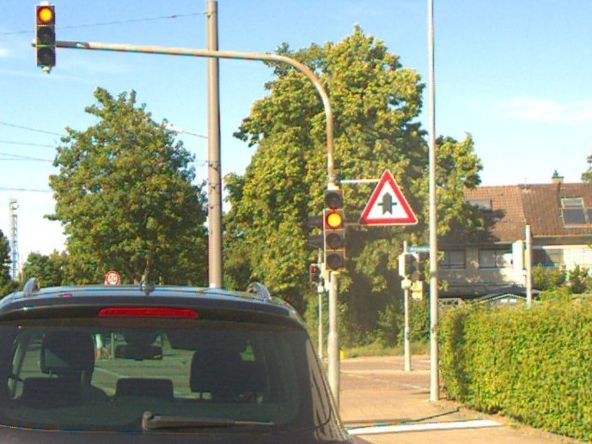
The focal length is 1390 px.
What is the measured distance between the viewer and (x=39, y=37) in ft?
63.0

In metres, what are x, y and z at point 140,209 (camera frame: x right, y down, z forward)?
(-7.53, -0.63, 67.01)

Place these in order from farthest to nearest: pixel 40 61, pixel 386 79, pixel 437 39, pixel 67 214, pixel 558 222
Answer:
pixel 558 222
pixel 67 214
pixel 386 79
pixel 437 39
pixel 40 61

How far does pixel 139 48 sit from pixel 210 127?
106 ft

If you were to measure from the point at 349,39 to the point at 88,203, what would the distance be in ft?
62.1

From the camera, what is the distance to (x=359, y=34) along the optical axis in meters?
52.1

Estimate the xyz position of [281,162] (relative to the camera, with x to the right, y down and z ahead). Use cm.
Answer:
(-52, -199, 4930)

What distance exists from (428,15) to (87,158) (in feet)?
150

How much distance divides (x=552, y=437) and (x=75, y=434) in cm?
1316

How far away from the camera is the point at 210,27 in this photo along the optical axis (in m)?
52.3

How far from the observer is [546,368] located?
58.2ft

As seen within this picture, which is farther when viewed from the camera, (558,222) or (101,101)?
(558,222)

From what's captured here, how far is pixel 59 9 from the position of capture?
19.4 metres

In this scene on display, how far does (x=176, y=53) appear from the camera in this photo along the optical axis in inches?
776

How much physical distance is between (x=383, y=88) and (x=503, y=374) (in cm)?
3128

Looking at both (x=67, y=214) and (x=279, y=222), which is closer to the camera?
(x=279, y=222)

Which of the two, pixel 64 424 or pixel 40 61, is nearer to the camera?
pixel 64 424

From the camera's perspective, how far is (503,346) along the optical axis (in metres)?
19.8

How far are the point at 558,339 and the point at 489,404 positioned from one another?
3972 millimetres

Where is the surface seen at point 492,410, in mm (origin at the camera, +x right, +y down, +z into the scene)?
(3021, 2771, 21657)

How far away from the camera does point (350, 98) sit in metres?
50.2

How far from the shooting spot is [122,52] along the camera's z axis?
1973 centimetres

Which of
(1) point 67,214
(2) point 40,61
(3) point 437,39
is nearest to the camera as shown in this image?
(2) point 40,61
